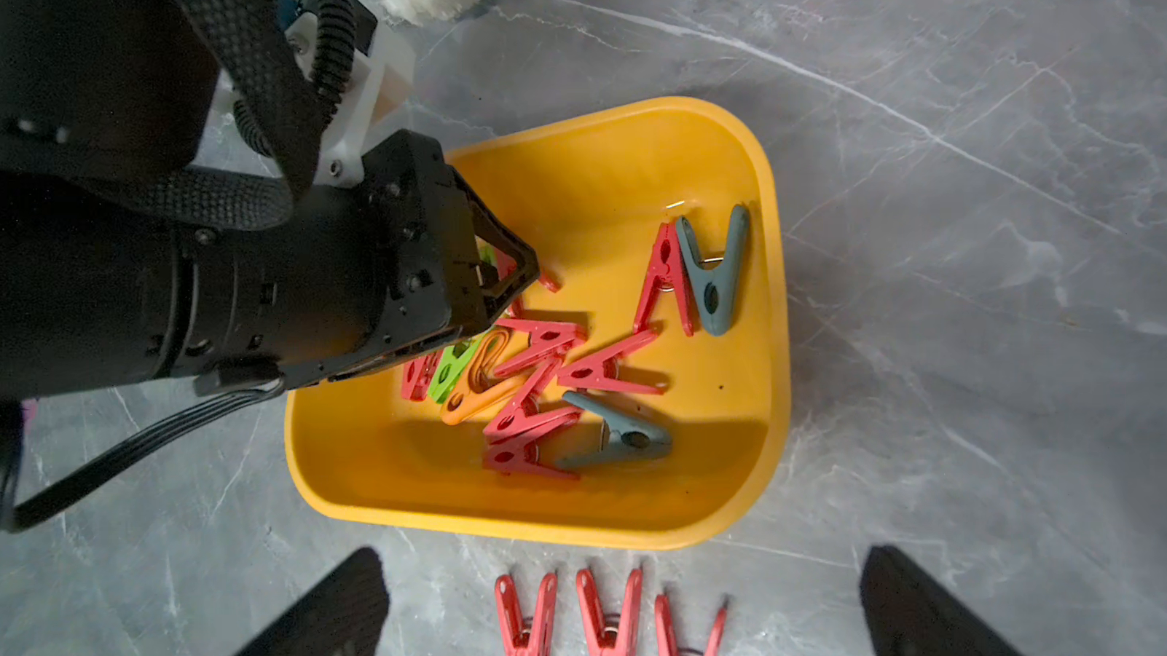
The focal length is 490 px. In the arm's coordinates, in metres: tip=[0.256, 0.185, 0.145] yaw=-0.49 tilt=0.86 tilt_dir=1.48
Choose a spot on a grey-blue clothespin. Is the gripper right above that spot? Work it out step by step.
Grey-blue clothespin: at (714, 283)
Where the gripper would land: (701, 533)
Gap right in the image ≈ -0.001 m
Gap up in the image ≈ 0.096 m
Image right, in the arm's axes = (cos(yaw), sin(yaw)) = (cos(-0.49), sin(-0.49)) = (0.882, -0.471)
Image up, in the arm's axes = (-sin(yaw), cos(yaw)) = (0.471, 0.882)
Move = gap right × image right + gap up × image up = -0.001 × (0.882, -0.471) + 0.096 × (0.471, 0.882) = (0.044, 0.085) m
New position = tip + move = (0.256, 0.185) + (0.044, 0.085) = (0.300, 0.270) m
Distance to move = √(0.044² + 0.085²) = 0.096 m
Lined up (within 0.02 m)? 0.096 ≥ 0.02, so no
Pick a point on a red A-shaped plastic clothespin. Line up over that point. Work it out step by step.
Red A-shaped plastic clothespin: at (524, 641)
Where the gripper would land: (701, 533)
Gap right in the image ≈ -0.103 m
Gap up in the image ≈ -0.056 m
Image right, in the arm's axes = (cos(yaw), sin(yaw)) = (cos(-0.49), sin(-0.49)) = (0.882, -0.471)
Image up, in the arm's axes = (-sin(yaw), cos(yaw)) = (0.471, 0.882)
Move = gap right × image right + gap up × image up = -0.103 × (0.882, -0.471) + (-0.056) × (0.471, 0.882) = (-0.117, -0.001) m
New position = tip + move = (0.256, 0.185) + (-0.117, -0.001) = (0.139, 0.184) m
Distance to move = √((-0.117)² + (-0.001)²) = 0.117 m
Lined up to begin with (within 0.02 m)? 0.117 ≥ 0.02, so no
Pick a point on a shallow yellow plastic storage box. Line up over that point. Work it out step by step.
Shallow yellow plastic storage box: at (583, 183)
Where the gripper would land: (701, 533)
Gap right in the image ≈ -0.061 m
Gap up in the image ≈ 0.148 m
Image right, in the arm's axes = (cos(yaw), sin(yaw)) = (cos(-0.49), sin(-0.49)) = (0.882, -0.471)
Image up, in the arm's axes = (-sin(yaw), cos(yaw)) = (0.471, 0.882)
Move = gap right × image right + gap up × image up = -0.061 × (0.882, -0.471) + 0.148 × (0.471, 0.882) = (0.016, 0.159) m
New position = tip + move = (0.256, 0.185) + (0.016, 0.159) = (0.272, 0.344) m
Distance to move = √(0.016² + 0.159²) = 0.160 m
Lined up to begin with (within 0.02 m)? 0.160 ≥ 0.02, so no
